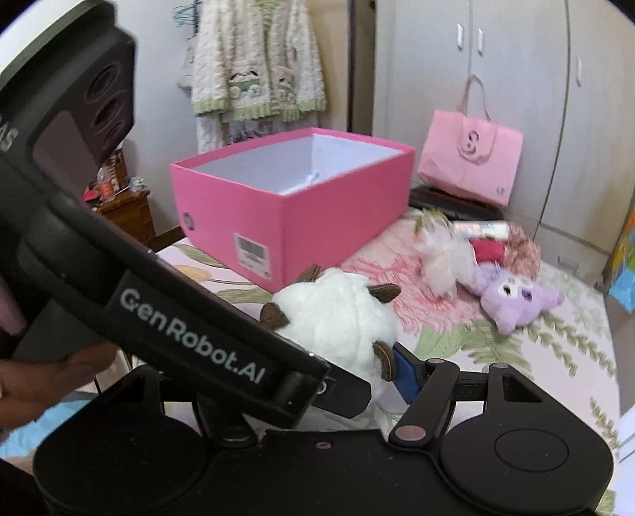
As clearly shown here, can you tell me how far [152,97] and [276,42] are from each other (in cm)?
73.2

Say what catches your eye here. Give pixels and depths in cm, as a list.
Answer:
- plush [337, 317]: 13.0 cm
- pink bag [468, 159]: 79.2 cm

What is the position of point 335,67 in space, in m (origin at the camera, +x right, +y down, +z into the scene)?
(0.058, -0.939, 1.048)

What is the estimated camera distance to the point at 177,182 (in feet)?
1.04

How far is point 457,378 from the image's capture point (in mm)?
86

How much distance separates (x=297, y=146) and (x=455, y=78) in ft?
2.38

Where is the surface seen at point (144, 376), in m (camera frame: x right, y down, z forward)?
(-0.057, 0.030, 0.079)

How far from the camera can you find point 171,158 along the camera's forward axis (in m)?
1.38

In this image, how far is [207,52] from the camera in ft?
2.39

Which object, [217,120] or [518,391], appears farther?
[217,120]

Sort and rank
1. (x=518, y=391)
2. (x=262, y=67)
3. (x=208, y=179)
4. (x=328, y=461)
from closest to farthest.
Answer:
1. (x=328, y=461)
2. (x=518, y=391)
3. (x=208, y=179)
4. (x=262, y=67)

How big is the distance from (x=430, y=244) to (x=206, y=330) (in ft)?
0.89

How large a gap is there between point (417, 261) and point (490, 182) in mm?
638

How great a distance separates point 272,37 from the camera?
84.0cm

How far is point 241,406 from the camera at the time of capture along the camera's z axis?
0.215ft

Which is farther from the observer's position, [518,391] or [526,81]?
[526,81]

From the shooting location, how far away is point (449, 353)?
0.24m

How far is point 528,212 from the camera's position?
85.9 cm
